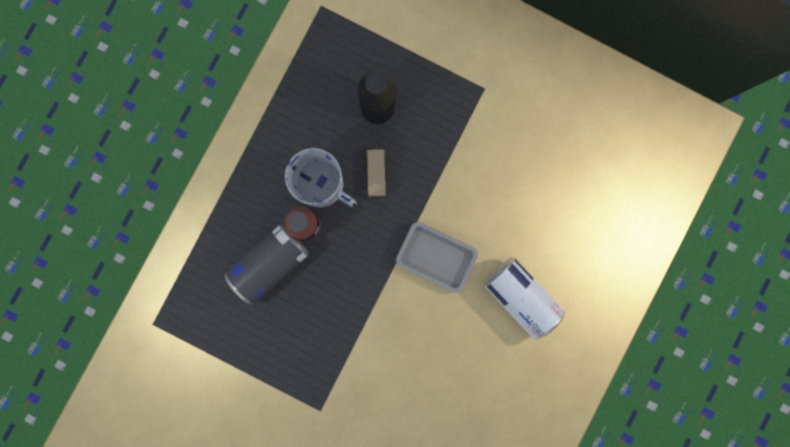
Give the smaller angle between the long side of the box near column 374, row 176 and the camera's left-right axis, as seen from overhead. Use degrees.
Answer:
88 degrees.
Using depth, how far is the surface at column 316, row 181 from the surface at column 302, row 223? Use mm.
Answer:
126 millimetres.
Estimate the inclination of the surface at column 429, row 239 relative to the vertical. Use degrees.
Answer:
89 degrees.
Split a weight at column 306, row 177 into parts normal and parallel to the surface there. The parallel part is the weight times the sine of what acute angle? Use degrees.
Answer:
0 degrees.
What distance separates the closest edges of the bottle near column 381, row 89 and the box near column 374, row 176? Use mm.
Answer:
45 millimetres.
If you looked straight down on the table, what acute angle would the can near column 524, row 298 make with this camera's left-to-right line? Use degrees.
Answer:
47 degrees.
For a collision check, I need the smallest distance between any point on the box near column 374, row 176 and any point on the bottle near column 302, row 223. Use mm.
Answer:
89 millimetres.
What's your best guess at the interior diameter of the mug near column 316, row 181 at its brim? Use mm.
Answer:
80 millimetres.
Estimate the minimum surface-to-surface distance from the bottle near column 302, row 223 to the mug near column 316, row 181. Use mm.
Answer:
7 millimetres.
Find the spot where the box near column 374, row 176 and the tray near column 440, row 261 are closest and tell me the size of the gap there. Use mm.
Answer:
65 millimetres.
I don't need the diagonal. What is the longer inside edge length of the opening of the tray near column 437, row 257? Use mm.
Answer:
103 millimetres.
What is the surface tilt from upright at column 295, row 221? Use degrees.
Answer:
90 degrees.
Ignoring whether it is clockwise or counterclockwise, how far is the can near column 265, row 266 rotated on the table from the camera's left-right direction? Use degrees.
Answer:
42 degrees.
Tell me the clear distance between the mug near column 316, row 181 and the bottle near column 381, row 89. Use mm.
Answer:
89 millimetres.
